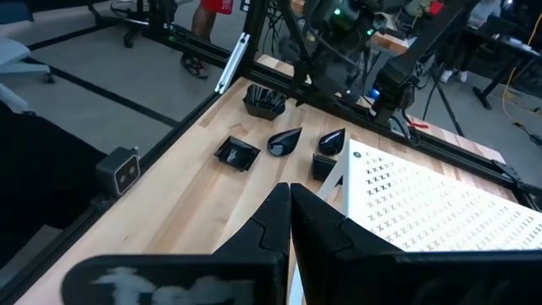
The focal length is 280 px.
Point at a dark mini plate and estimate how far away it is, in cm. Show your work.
Pixel: (235, 153)
Opposite edges: (221, 146), (253, 162)
Size in pixels = √((253 − 221)² + (162 − 146)²) = 36 px
Real size ≈ 6.0 cm
Depth = focal length × real size ÷ size in pixels = 280 × 6.0 ÷ 36 = 46.7 cm
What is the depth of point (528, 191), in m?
0.64
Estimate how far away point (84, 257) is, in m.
0.30
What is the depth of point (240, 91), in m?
0.64
